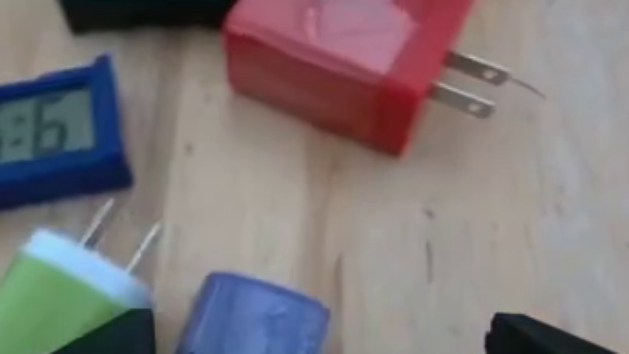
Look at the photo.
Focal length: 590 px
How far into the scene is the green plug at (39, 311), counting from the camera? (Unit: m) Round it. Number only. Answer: 0.10
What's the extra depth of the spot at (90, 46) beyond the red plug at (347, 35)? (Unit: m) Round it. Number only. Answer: 0.03
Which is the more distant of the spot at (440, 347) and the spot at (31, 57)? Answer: spot at (31, 57)
